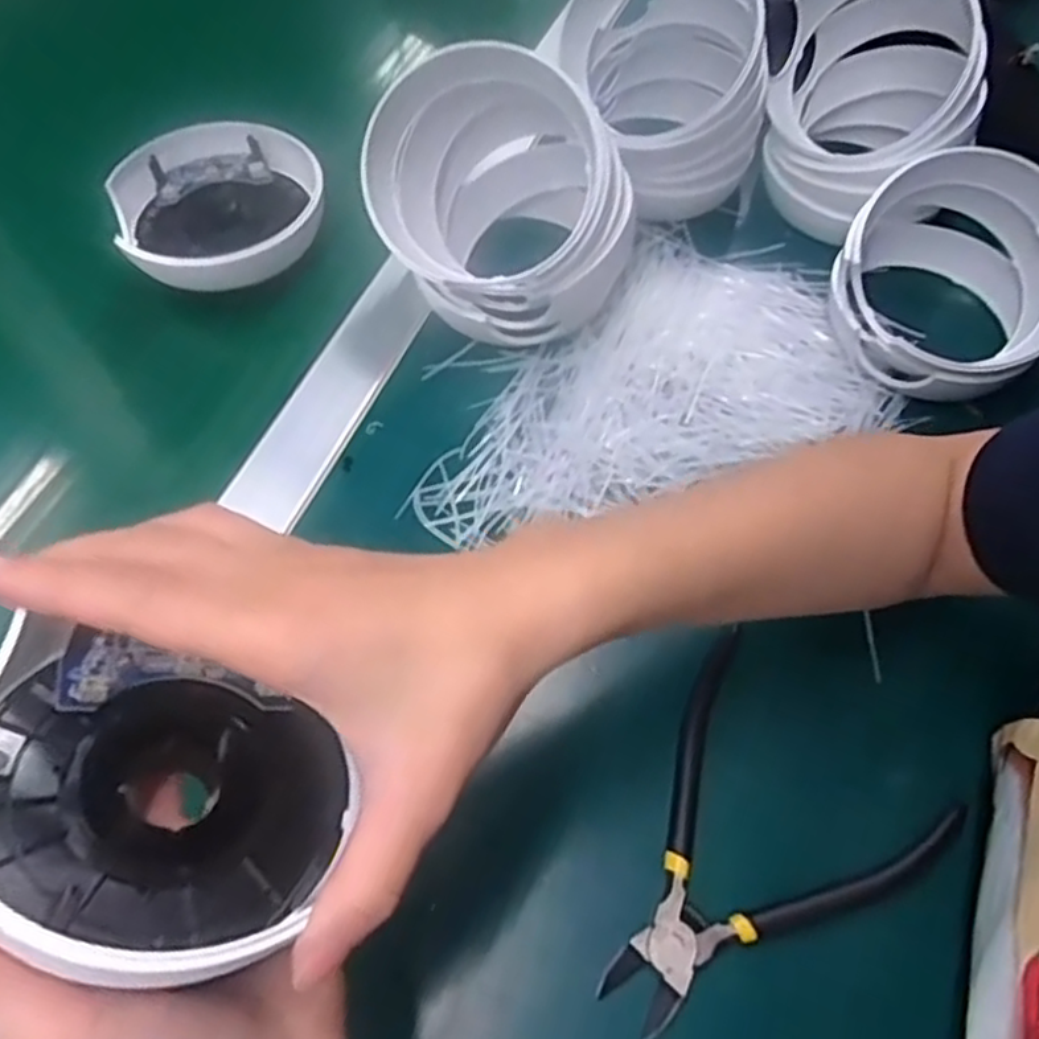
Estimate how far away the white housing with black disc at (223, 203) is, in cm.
50.1
